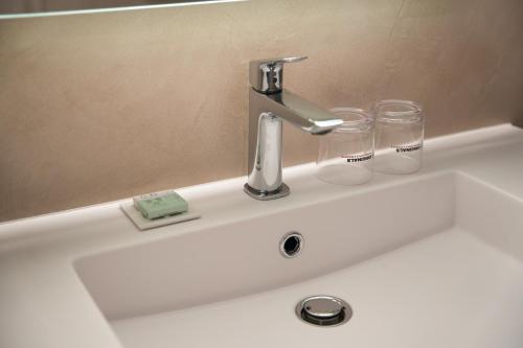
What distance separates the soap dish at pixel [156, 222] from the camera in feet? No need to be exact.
4 ft

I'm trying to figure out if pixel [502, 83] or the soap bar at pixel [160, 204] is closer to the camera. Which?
the soap bar at pixel [160, 204]

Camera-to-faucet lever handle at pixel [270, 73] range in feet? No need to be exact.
4 ft

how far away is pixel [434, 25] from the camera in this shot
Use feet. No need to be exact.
5 ft

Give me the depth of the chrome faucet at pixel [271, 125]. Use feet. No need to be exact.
4 ft

